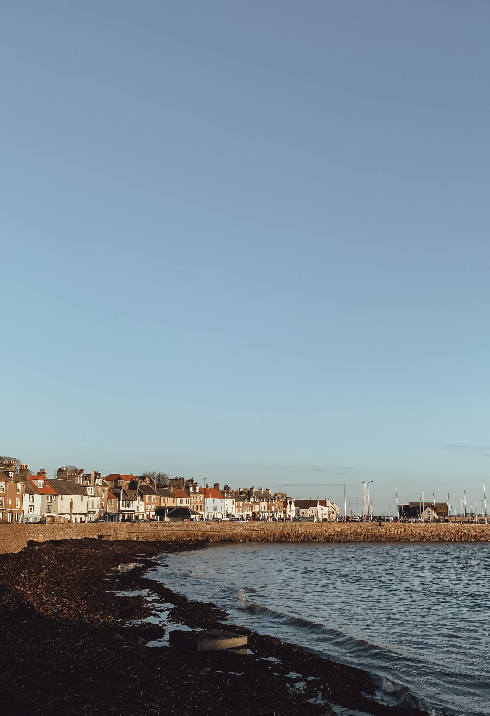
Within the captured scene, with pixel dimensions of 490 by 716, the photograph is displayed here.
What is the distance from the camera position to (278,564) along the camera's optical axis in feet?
179

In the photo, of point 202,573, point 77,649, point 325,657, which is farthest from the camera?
point 202,573

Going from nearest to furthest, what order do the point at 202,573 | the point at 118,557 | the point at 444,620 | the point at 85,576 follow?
the point at 444,620
the point at 85,576
the point at 202,573
the point at 118,557

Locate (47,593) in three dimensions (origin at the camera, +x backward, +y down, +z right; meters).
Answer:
(-25.56, 10.87, -9.12)

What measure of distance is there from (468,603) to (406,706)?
22.7 m

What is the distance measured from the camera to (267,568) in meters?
51.1

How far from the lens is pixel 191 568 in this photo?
49125 millimetres

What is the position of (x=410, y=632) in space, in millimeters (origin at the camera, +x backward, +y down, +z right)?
(-24984, 12382, 7460)

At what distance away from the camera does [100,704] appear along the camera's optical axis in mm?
11562

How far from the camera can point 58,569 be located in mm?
37000

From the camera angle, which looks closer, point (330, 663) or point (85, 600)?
point (330, 663)

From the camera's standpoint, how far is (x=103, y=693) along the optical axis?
12266mm

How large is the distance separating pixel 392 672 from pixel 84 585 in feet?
65.8

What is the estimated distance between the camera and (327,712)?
1359cm

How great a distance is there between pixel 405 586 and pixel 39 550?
28.4 meters

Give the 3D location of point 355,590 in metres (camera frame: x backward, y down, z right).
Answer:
(-38.06, 15.97, 7.58)

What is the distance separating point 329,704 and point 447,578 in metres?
38.1

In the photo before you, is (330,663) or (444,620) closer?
(330,663)

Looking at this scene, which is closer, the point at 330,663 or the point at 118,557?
the point at 330,663

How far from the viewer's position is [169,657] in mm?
16719

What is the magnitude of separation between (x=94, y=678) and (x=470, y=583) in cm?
4017

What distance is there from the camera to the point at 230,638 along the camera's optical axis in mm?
18828

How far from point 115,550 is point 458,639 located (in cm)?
4331
